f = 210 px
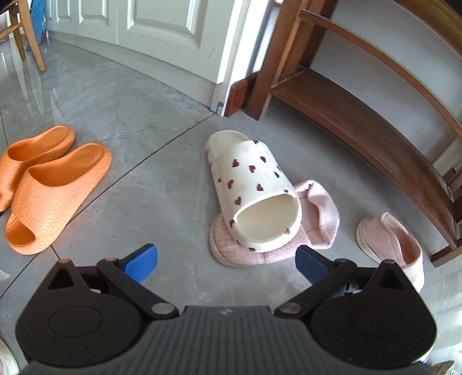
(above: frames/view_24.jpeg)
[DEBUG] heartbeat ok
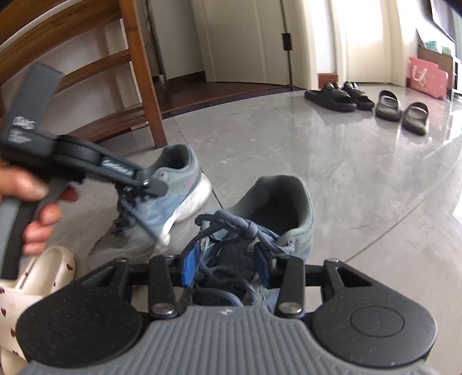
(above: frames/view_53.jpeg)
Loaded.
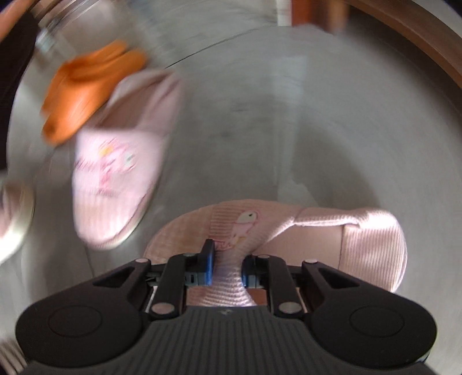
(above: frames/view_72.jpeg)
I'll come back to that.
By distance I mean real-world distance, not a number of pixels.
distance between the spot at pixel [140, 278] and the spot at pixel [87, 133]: 0.181 metres.
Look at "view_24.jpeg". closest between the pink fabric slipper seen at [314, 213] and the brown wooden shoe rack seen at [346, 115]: The pink fabric slipper.
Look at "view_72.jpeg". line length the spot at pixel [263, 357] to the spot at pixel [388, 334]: 0.036 metres.
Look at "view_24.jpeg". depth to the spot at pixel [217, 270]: 0.295 metres.
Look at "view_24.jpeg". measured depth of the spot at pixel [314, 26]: 0.439 metres.
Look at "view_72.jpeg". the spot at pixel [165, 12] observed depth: 0.363 metres.
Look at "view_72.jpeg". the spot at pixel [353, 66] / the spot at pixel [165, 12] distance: 0.438 metres.
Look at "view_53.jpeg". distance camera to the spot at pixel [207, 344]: 0.045 metres.
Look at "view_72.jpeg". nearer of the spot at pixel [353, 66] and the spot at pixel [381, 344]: The spot at pixel [381, 344].
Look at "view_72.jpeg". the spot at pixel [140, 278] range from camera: 0.072 metres.
